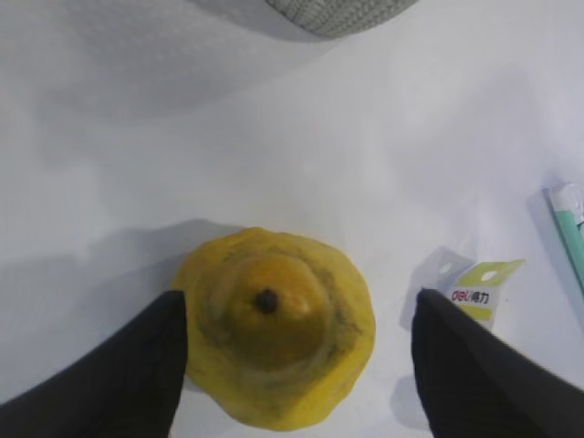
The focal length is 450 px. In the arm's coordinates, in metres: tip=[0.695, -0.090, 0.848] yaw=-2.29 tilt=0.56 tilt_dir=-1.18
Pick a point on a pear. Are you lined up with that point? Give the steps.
Pear: at (275, 329)
Going straight down, the gripper lands at: (300, 321)
Error right in the image: about -0.009 m
Error up in the image: about -0.001 m
Image right, in the arm's axes = (cos(yaw), sin(yaw)) = (cos(-2.29), sin(-2.29)) = (-0.659, -0.752)
Image up, in the arm's axes = (-sin(yaw), cos(yaw)) = (0.752, -0.659)
Move = error right * image right + error up * image up = -0.009 * (-0.659, -0.752) + (-0.001) * (0.752, -0.659) = (0.005, 0.007) m
Goal = tip + move = (0.695, -0.090) + (0.005, 0.007) = (0.700, -0.083) m
Length of the move = sqrt(0.005^2 + 0.007^2) = 0.009 m
Lined up (within 0.02 m)? 0.009 < 0.02, so yes
